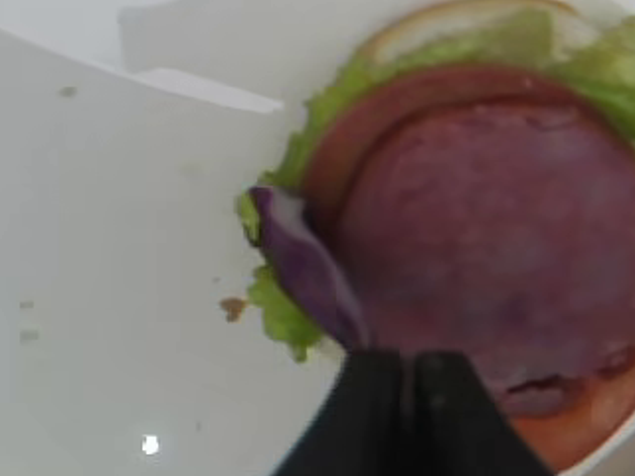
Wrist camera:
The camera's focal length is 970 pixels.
Question: What's the camera depth reading for the surface at (293, 10) in cm? A rough figure will do.
Answer: 19 centimeters

Question: Find the depth of the surface at (103, 113). Use cm. A rough figure will do.
Answer: 19 centimeters

Question: If I'm looking through this camera, how far away is the surface at (32, 216) in cm? A rough figure will do.
Answer: 20 centimeters

Question: Who's closer to the camera, the surface at (301, 210) or the surface at (392, 433)?
Answer: The surface at (392, 433)

Question: i need the depth for the surface at (325, 52)
Use cm. A rough figure will do.
Answer: 19 centimeters

Question: Can you measure the surface at (184, 10) to the surface at (103, 113) in cm? A rough figure will do.
Answer: 3 centimeters

